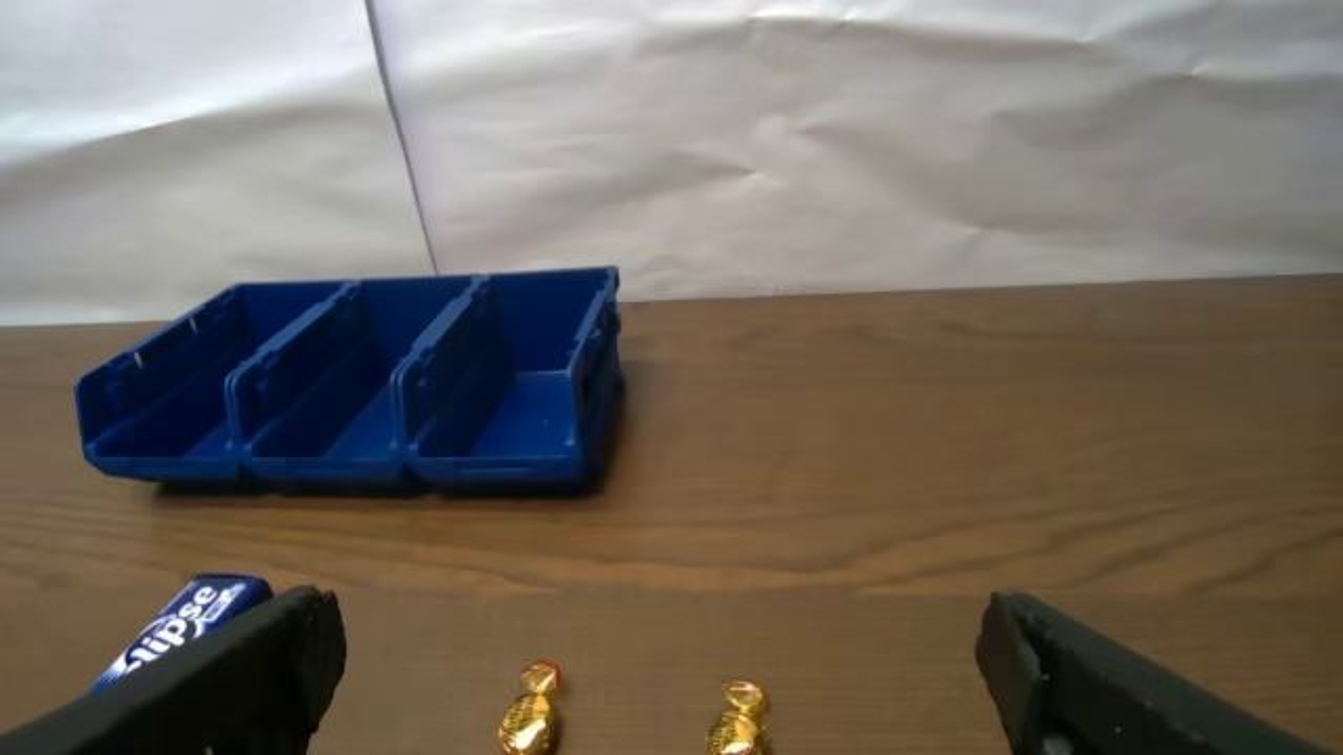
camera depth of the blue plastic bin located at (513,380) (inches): 20
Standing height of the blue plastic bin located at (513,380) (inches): 3
